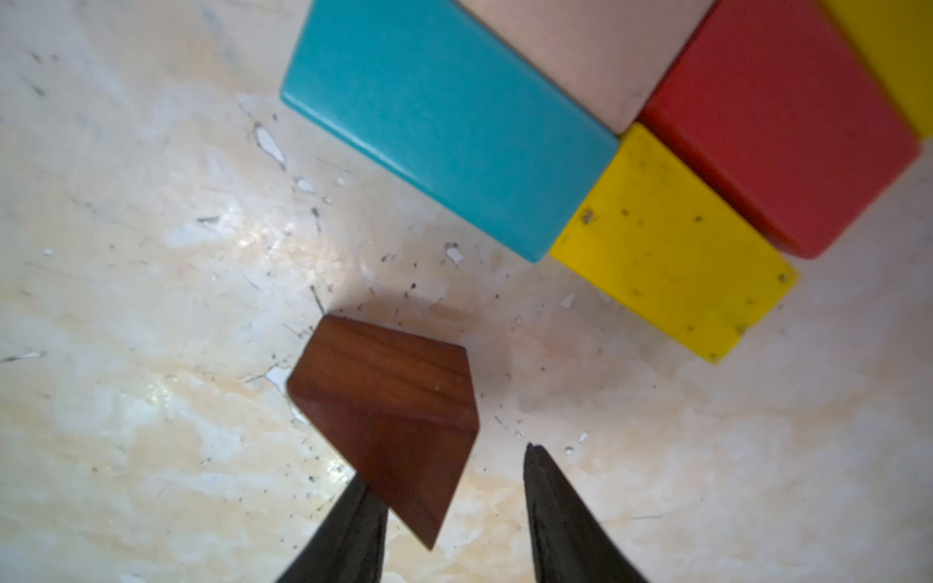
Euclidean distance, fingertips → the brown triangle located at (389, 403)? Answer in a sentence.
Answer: From the fingertips, the distance to the brown triangle located at (389, 403) comes to 3.5 cm.
